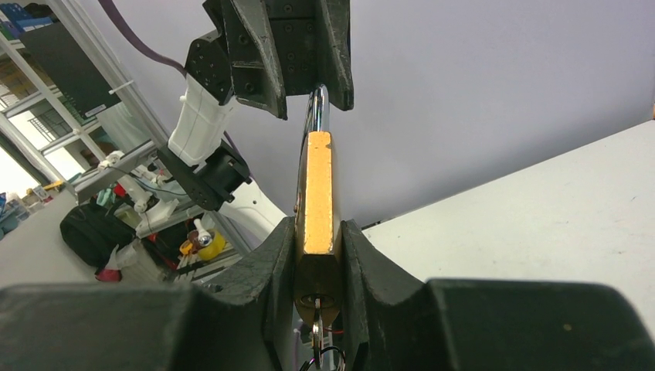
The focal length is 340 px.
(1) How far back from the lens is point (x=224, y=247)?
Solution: Around 40.7 inches.
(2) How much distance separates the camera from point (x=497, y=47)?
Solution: Around 27.1 inches.
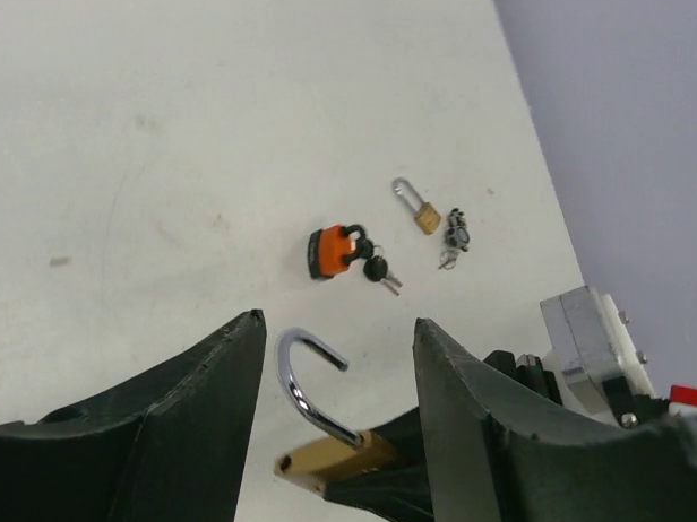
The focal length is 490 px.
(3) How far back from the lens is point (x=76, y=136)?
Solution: Around 14.1 inches.
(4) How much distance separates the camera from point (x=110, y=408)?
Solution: Around 3.0 inches.
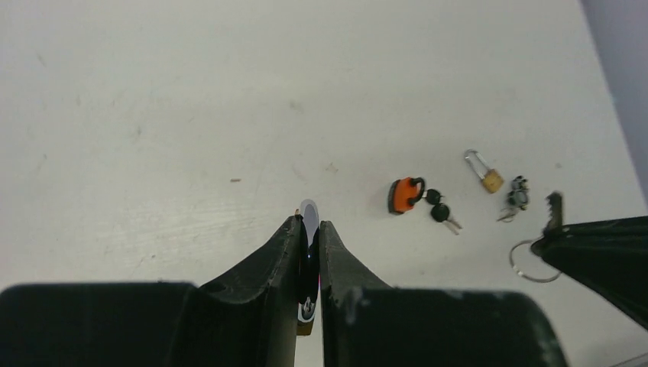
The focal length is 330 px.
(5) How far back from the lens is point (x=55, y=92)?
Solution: Around 14.7 inches.
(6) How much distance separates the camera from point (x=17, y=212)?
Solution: Around 13.5 inches.
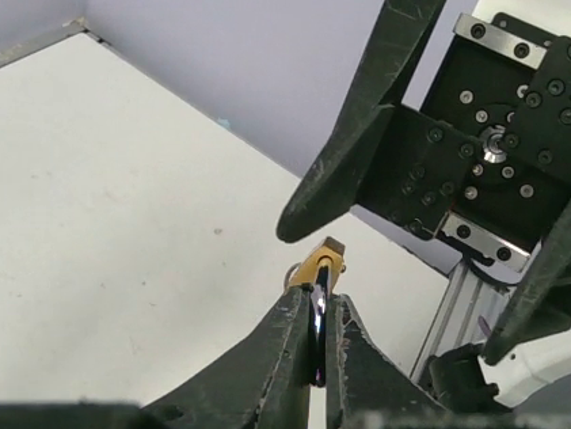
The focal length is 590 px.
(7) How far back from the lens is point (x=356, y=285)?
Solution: Around 32.3 inches.
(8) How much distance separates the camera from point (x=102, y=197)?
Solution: Around 30.4 inches.
